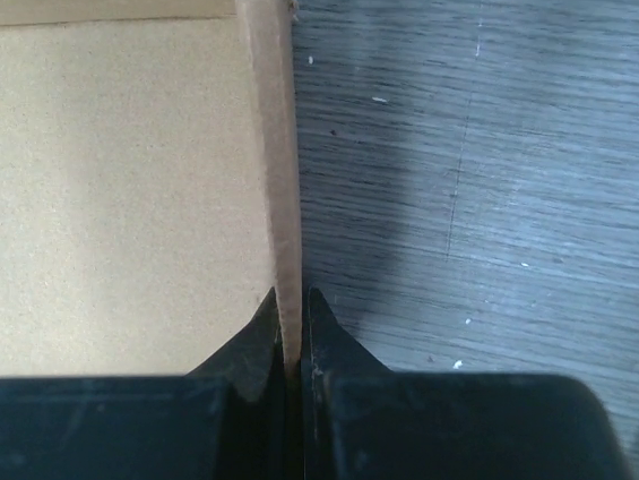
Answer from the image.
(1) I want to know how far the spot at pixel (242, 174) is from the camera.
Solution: about 0.133 m
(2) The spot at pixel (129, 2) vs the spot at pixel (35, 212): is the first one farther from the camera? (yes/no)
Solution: no
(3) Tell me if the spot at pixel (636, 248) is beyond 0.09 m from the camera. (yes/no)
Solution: yes
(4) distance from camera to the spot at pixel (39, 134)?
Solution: about 0.128 m
